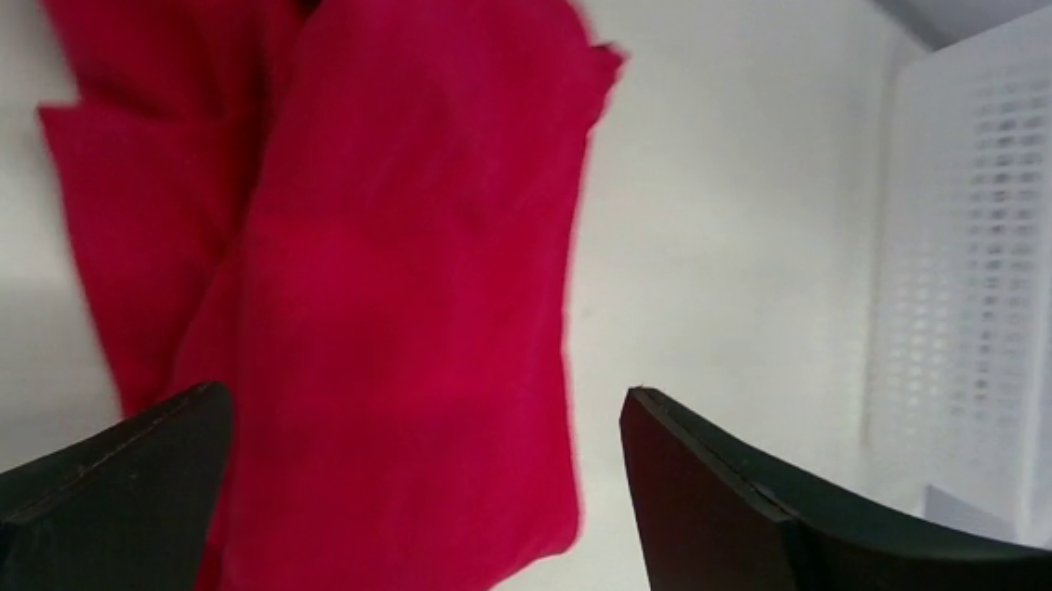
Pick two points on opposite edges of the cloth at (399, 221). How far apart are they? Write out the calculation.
Actual size ~ 15.4 cm
Endpoints: (89, 295), (579, 179)
Size in the image = sqrt((579 - 89)**2 + (295 - 179)**2) = 504 px
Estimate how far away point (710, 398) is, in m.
0.384
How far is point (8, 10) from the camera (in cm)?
16.8
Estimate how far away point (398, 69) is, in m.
0.152
